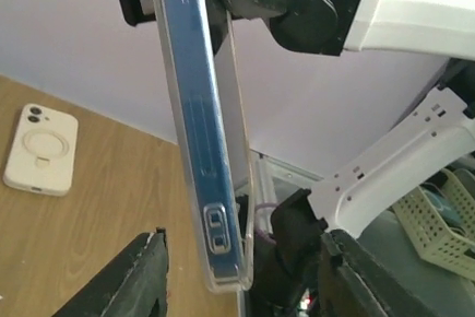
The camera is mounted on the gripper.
Q1. How far should the jaws open to grab the phone at (39, 166)?
A1. About 7.4 cm.

